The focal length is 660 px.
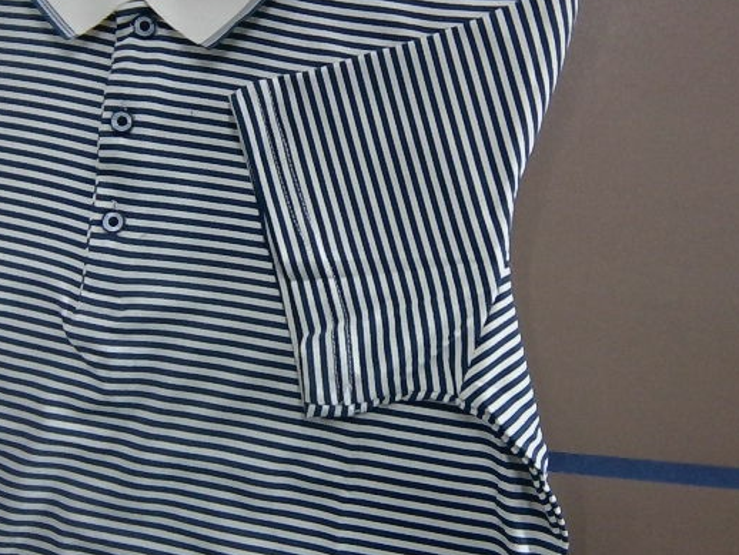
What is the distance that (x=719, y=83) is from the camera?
1.026ft

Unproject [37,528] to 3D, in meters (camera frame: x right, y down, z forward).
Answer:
(-0.164, 0.124, 0.325)

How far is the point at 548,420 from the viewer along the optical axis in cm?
31.5

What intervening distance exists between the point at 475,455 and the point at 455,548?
0.044 metres

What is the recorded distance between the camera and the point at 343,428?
1.033 ft

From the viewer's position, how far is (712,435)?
31.2 centimetres

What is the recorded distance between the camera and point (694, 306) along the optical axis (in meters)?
0.313

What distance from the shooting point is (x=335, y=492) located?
315 millimetres

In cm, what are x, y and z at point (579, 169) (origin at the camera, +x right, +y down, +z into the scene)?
(10.0, -5.2, 31.6)

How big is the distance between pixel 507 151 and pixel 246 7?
14.3 cm

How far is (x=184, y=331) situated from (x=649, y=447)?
0.226 metres

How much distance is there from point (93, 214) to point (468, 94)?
192 mm

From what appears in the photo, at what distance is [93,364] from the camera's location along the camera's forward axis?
320 millimetres

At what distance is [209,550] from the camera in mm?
318

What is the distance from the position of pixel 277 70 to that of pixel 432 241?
0.114 meters

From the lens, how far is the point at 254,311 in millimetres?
319

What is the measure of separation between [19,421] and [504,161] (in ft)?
0.880

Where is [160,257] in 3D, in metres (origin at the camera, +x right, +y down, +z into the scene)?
(-0.103, -0.010, 0.321)
